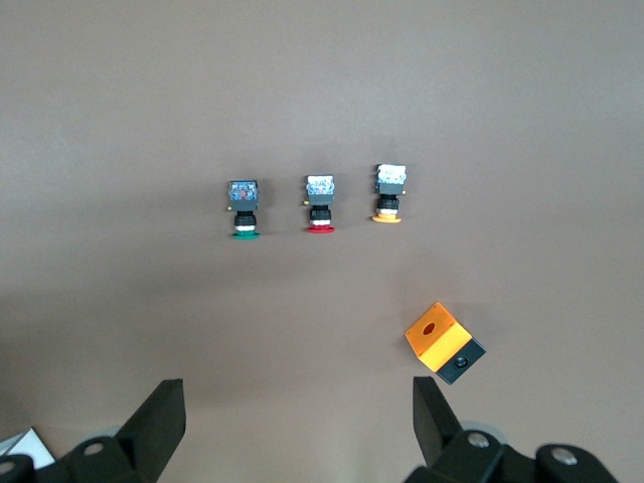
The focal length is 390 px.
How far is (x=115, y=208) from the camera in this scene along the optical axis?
0.525 m

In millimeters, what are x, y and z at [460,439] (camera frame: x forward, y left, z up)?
(107, -38, -54)

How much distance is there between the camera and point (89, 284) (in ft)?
1.797

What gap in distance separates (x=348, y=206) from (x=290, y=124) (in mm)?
136

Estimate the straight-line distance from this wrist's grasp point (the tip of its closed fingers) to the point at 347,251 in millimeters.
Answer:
400

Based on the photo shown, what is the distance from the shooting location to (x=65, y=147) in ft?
1.651

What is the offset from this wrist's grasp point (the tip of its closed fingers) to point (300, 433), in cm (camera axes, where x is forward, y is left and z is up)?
(46.3, 2.8, -24.8)

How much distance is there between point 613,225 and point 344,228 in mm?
400

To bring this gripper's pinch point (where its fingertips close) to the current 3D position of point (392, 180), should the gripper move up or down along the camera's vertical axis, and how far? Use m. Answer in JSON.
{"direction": "up", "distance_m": 0.142}

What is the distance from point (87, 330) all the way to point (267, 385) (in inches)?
10.90

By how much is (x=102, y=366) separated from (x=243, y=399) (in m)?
0.216

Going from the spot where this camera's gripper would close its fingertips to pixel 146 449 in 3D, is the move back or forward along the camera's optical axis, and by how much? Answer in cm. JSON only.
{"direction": "back", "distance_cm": 4.5}

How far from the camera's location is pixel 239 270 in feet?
1.825

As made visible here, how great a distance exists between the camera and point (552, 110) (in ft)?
1.726

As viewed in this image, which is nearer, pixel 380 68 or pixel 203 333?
pixel 380 68

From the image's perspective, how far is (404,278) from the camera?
1.880 feet

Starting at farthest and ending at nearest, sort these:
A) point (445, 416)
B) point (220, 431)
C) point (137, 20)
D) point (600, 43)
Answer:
point (220, 431), point (600, 43), point (137, 20), point (445, 416)

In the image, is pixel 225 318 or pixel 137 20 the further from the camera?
pixel 225 318

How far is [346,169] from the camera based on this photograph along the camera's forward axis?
530 millimetres

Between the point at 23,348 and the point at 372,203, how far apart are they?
0.549 metres

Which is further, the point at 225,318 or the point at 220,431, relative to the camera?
the point at 220,431

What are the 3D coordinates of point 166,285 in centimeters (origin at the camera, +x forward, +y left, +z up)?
(55.5, 22.6, -6.0)

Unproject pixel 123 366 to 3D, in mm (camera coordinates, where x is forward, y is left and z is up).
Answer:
(580, 302, -186)

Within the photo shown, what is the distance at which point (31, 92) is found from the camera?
0.485 m

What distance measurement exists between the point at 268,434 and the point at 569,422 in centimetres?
50.4

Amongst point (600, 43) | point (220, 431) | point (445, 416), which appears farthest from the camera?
point (220, 431)

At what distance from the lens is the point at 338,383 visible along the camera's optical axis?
0.609 metres
